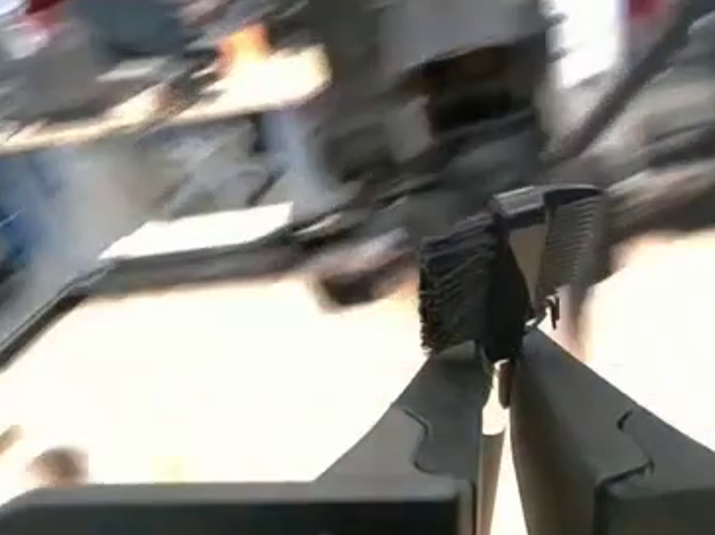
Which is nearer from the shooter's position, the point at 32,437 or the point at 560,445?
the point at 560,445

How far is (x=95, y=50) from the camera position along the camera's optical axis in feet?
7.14

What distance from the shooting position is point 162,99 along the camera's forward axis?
2.02 m

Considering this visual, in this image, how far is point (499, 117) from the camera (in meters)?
0.23

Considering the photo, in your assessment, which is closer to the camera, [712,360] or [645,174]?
[645,174]

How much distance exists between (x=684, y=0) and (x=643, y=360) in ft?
0.95

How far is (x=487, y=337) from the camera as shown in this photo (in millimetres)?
97

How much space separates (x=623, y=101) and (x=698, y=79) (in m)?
0.06

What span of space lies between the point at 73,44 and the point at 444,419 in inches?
94.90

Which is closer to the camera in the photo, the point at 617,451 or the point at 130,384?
the point at 617,451

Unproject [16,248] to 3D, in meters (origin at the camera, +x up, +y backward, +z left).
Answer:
(0.087, -3.045, 1.500)

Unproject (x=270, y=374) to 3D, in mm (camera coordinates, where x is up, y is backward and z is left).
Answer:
(-89, -548, 70)

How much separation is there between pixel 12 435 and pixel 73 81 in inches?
75.01

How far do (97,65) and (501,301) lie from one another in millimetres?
2334

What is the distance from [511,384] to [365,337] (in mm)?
466

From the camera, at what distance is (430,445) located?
2.59 inches

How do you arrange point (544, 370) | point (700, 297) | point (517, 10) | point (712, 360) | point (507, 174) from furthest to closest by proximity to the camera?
point (700, 297) > point (712, 360) > point (507, 174) > point (517, 10) > point (544, 370)

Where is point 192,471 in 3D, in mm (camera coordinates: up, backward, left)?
(-143, -471, 114)

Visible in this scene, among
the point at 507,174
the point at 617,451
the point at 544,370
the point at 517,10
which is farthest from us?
the point at 507,174

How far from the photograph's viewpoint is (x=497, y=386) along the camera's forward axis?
0.322 feet

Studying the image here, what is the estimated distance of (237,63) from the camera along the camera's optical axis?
7.400 feet

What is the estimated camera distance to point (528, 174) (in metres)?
0.24

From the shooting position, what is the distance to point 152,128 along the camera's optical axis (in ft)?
6.30
